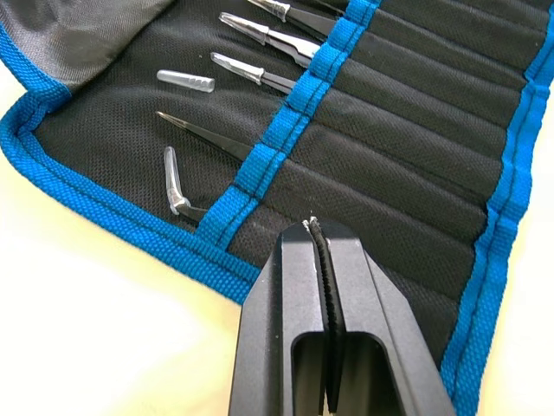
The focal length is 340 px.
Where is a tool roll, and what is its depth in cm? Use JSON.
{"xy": [401, 140], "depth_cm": 13.0}
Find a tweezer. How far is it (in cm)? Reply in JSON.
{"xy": [256, 74], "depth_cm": 14.0}
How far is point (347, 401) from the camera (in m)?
0.064
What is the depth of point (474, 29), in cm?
15.9
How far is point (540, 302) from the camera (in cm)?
11.1
